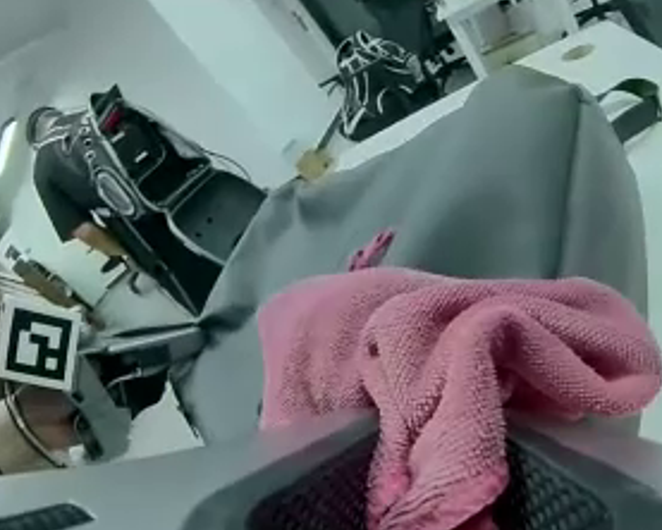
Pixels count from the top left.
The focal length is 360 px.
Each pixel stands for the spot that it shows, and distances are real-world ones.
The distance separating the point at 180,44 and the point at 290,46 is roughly one hundred sixty-three centimetres.
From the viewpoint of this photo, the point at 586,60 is forty centimetres away.
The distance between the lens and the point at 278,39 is three hundred ninety-one centimetres.
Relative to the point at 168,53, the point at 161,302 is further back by eighty-three centimetres.
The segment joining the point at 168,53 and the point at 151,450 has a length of three hundred eight centimetres.
